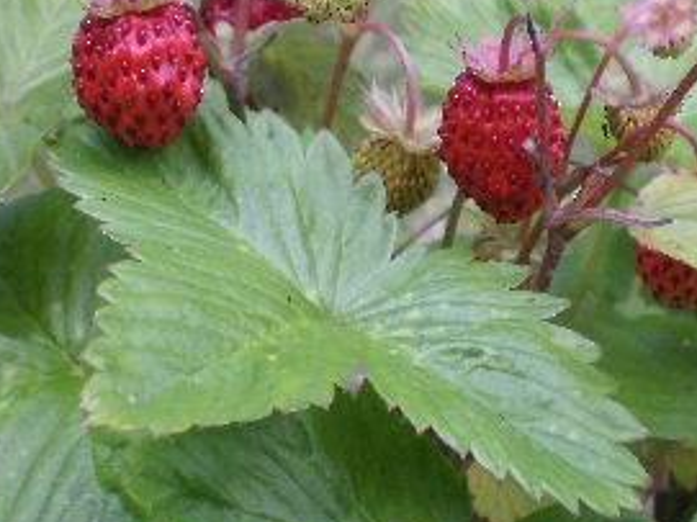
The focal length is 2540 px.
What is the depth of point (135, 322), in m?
0.21
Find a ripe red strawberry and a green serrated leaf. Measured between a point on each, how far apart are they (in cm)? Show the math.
Ripe red strawberry: pixel (500, 132), depth ≈ 23.3 cm
Green serrated leaf: pixel (325, 309), depth ≈ 22.4 cm
Gap in the image plane ≈ 2.3 cm
Depth gap = 23.3 − 22.4 = 0.9 cm
Distance = √(gap in the image plane² + depth gap²) = √(2.3² + 0.9²) = 2.5 cm
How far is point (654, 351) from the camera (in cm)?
25.2
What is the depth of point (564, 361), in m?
0.22
